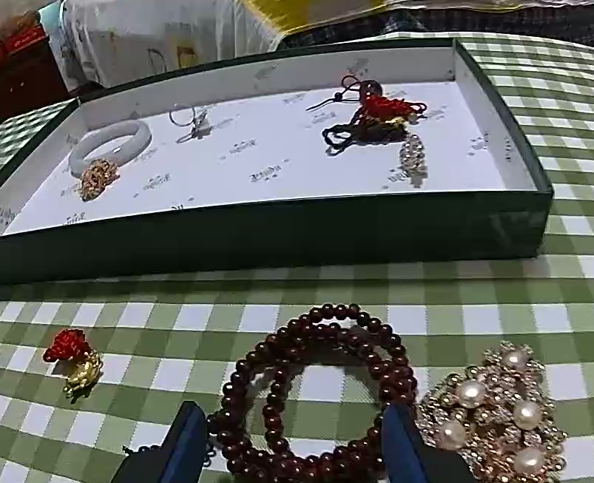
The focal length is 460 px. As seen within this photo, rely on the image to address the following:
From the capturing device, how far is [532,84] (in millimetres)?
310

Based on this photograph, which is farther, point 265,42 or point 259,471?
point 265,42

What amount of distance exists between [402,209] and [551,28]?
38.90 inches

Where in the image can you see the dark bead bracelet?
(317, 400)

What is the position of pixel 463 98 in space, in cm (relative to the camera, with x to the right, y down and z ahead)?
(11.8, -10.5, 30.1)

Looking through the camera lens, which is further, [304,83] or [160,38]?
[160,38]

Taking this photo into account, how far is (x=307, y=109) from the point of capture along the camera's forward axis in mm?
321

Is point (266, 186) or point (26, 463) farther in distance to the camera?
point (266, 186)

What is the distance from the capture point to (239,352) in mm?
168

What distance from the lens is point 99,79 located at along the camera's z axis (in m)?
1.66

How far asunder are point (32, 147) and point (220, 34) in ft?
1.16

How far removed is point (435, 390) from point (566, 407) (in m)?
0.05

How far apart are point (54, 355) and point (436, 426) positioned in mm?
152

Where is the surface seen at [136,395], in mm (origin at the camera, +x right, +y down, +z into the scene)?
(-62, 57, 159)

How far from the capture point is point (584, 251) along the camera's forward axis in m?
0.18

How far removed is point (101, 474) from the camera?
0.440ft

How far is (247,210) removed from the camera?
178 millimetres

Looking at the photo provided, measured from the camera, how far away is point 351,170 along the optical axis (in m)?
0.25
